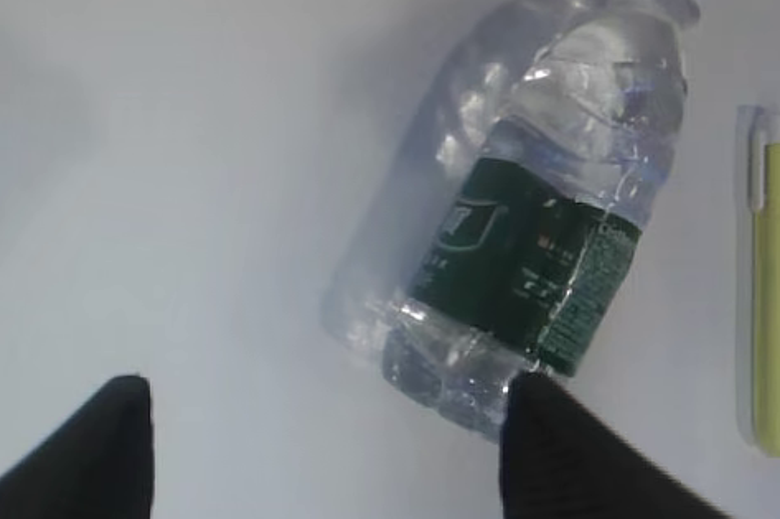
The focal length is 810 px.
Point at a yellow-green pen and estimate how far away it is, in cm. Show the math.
Pixel: (770, 285)
Opposite edges: (765, 104), (765, 453)
Apparent span = 453 - 104 = 349 px
Real span ~ 13.3 cm
Depth = focal length * real span / apparent span = 810 * 13.3 / 349 = 30.9 cm
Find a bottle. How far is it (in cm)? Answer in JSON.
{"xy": [551, 211], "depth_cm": 25.2}
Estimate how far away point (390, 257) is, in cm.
30.6
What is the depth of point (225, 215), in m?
0.30
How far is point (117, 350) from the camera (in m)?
0.30
